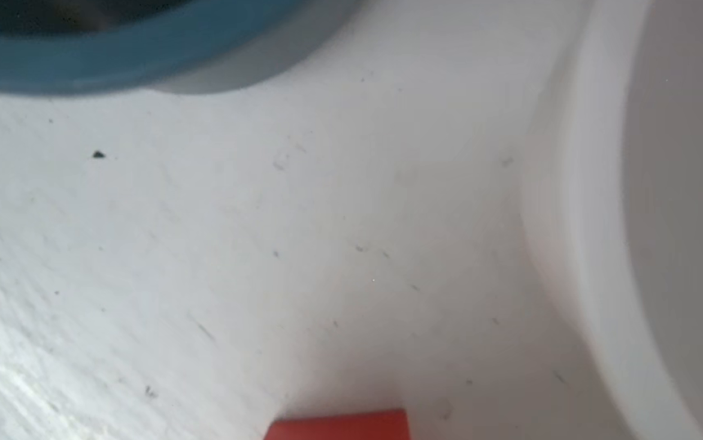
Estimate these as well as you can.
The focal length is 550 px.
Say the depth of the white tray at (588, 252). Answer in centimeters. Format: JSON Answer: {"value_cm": 6.4}
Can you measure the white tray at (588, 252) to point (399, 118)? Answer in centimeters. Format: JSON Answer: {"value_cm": 6.8}
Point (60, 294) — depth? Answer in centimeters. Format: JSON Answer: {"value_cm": 12.7}
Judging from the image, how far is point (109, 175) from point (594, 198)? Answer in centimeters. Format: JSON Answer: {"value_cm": 10.5}
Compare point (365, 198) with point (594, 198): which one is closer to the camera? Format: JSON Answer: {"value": "point (594, 198)"}
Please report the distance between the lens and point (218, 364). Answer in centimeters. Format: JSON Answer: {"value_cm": 12.8}
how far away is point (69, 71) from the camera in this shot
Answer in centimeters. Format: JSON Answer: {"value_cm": 6.4}
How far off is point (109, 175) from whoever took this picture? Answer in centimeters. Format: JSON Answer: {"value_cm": 12.6}
